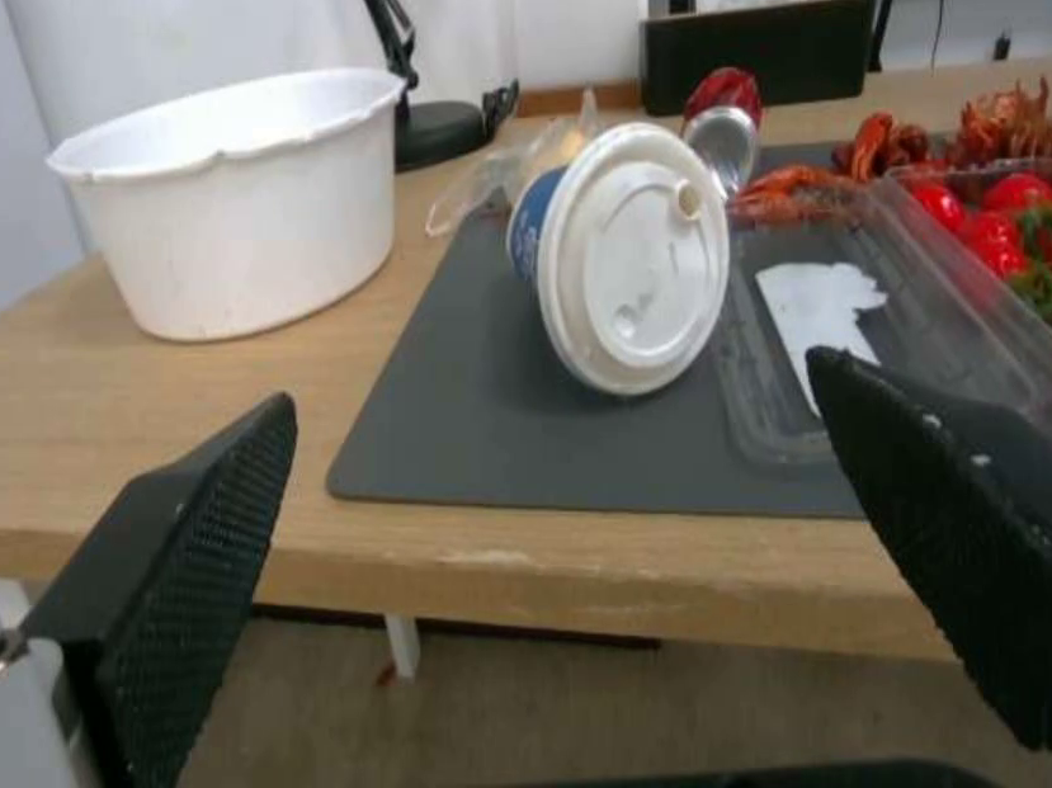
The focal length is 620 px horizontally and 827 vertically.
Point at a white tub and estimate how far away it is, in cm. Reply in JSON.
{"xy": [236, 206], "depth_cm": 35.2}
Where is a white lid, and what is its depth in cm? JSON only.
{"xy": [633, 246], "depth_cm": 26.0}
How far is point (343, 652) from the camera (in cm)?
120.9
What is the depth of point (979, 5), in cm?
235.6
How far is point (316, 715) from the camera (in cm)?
111.7
